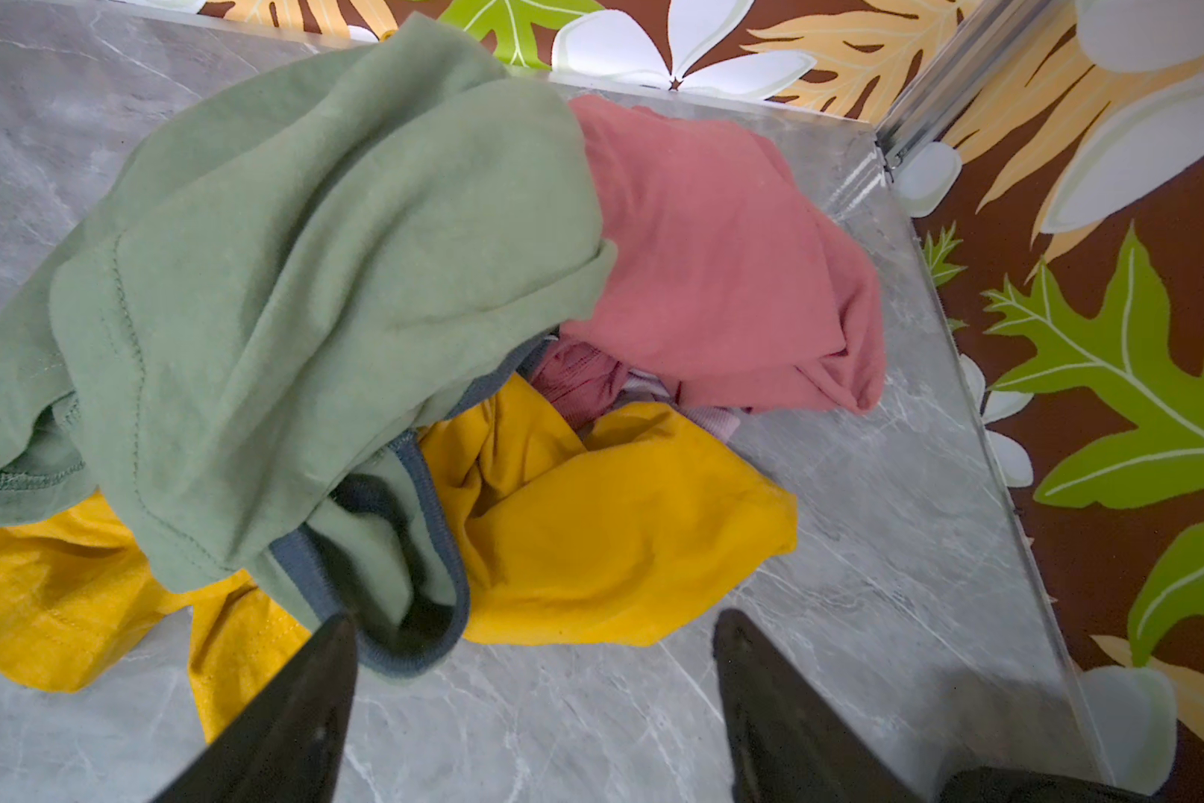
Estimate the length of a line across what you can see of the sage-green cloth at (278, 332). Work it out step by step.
True size ≈ 18.5 cm
Edges: (128, 526), (492, 58)
Size in the image = sqrt((492 - 128)^2 + (526 - 58)^2) = 593 px
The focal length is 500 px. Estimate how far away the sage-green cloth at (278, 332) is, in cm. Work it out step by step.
Distance = focal length * true size / size in the image = 500 * 18.5 / 593 = 15.6 cm
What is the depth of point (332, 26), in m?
0.437
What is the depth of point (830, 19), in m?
0.414
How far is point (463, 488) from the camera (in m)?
0.206
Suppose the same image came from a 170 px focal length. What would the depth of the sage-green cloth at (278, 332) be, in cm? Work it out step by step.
Distance = focal length * true size / size in the image = 170 * 18.5 / 593 = 5.3 cm
